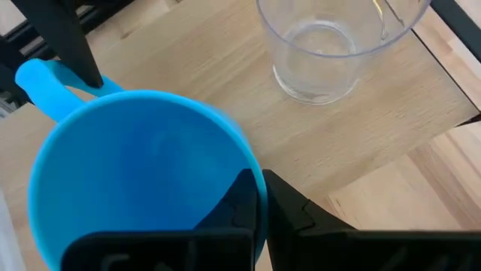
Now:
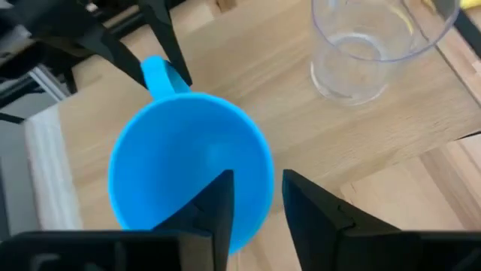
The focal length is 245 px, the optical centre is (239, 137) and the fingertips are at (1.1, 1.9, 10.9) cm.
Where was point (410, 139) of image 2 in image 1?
[392, 138]
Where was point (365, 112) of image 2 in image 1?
[340, 110]
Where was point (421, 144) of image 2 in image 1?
[403, 142]
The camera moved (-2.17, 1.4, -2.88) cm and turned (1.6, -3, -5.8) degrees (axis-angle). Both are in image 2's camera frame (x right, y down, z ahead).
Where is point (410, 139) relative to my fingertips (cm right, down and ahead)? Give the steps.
Same point in image 1: (392, 138)
Lens distortion: small
Corrected for the turn = (392, 138) rotated by (-1.6, 3, 5.8) degrees = (409, 162)
Disparity in y = 162 - 139 = 23 px
Pixels from centre = 162 - 137 = 25 px
Depth = (focal length × move down - pixels from centre × move ahead) / disparity = (245 × 1.4 - 25 × (-2.88)) / 23 = (343 - (-72)) / 23 = 415 / 23 = 18.0 cm
Right of the camera = (x - centre x) × depth / focal length = (410 - 239) × 18.0 / 245 = 12.6 cm
Down from the camera = (y - centre y) × depth / focal length = (139 - 137) × 18.0 / 245 = 0.1 cm
Offset = (right, down, depth) - fingertips = (12.6, 0.1, 18.0) - (1.1, 1.9, 10.9) = (11.5, -1.8, 7.1) cm
Would closing now pinch that exact spot? no
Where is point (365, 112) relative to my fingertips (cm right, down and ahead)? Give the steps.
Same point in image 1: (340, 110)
Lens distortion: small
Corrected for the turn = (340, 110) rotated by (-1.6, 3, 5.8) degrees = (357, 128)
Disparity in y = 128 - 112 = 16 px
Pixels from centre = 128 - 137 = -9 px
Depth = (focal length × move down - pixels from centre × move ahead) / disparity = (245 × 1.4 - (-9) × (-2.88)) / 16 = (343 - 25.92) / 16 = 317.08 / 16 = 19.8 cm
Right of the camera = (x - centre x) × depth / focal length = (365 - 239) × 19.8 / 245 = 10.2 cm
Down from the camera = (y - centre y) × depth / focal length = (112 - 137) × 19.8 / 245 = -2.0 cm
Offset = (right, down, depth) - fingertips = (10.2, -2.0, 19.8) - (1.1, 1.9, 10.9) = (9.1, -3.9, 8.9) cm
Would closing now pinch that exact spot? no
